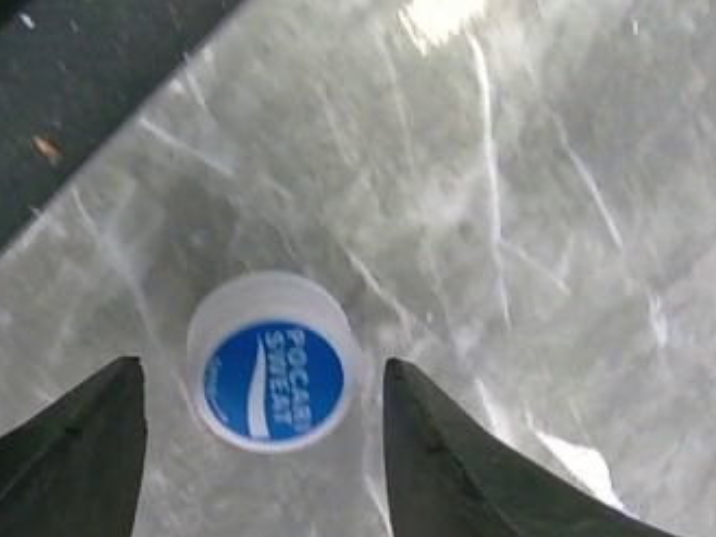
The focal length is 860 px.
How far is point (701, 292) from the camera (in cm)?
16.4
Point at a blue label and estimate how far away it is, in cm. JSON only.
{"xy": [277, 377], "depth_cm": 14.7}
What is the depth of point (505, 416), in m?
0.172
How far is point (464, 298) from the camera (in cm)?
16.2
